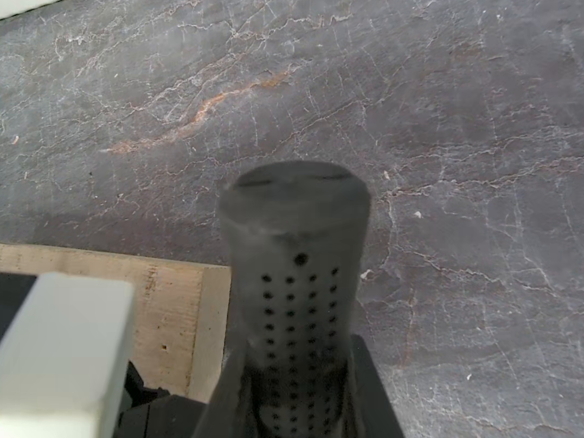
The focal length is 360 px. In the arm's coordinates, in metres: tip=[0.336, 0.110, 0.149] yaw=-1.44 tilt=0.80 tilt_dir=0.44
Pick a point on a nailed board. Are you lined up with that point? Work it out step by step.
Nailed board: at (184, 291)
Where the gripper would land if lowered straight down: (308, 380)
Offset right in the image: about -0.103 m
Offset up in the image: about 0.019 m
Image right, in the arm's axes = (cos(yaw), sin(yaw)) = (cos(-1.44), sin(-1.44)) = (0.130, -0.991)
Image up, in the arm's axes = (-sin(yaw), cos(yaw)) = (0.991, 0.130)
Move = offset right * image right + offset up * image up = -0.103 * (0.130, -0.991) + 0.019 * (0.991, 0.130) = (0.005, 0.105) m
Goal = tip + move = (0.336, 0.110) + (0.005, 0.105) = (0.341, 0.215) m
Length of the move = sqrt(0.005^2 + 0.105^2) = 0.105 m
Lined up (within 0.02 m)? 0.105 >= 0.02, so no
